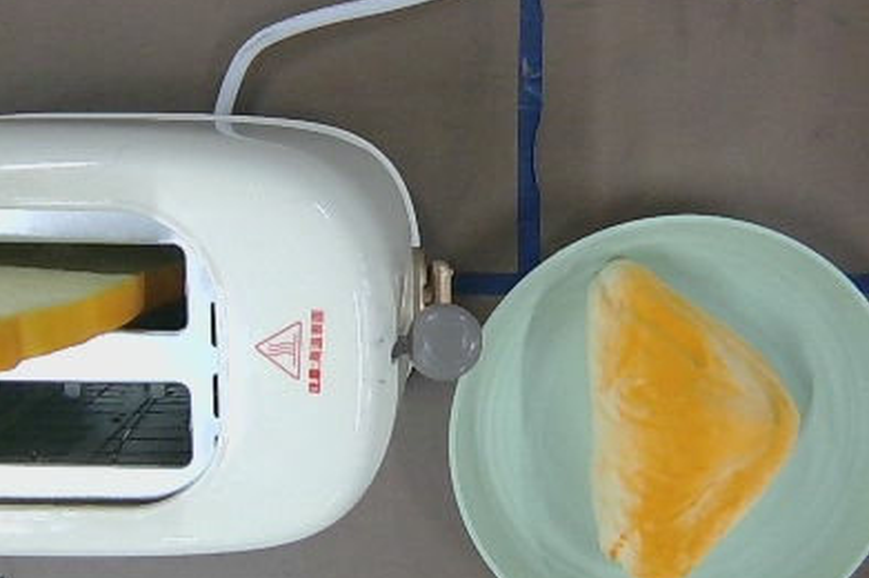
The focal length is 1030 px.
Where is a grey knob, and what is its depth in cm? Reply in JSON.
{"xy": [445, 339], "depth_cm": 32.0}
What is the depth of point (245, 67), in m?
0.435
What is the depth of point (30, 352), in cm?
26.2
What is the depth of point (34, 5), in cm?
43.6
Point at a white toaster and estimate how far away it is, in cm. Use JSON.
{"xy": [223, 423], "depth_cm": 30.4}
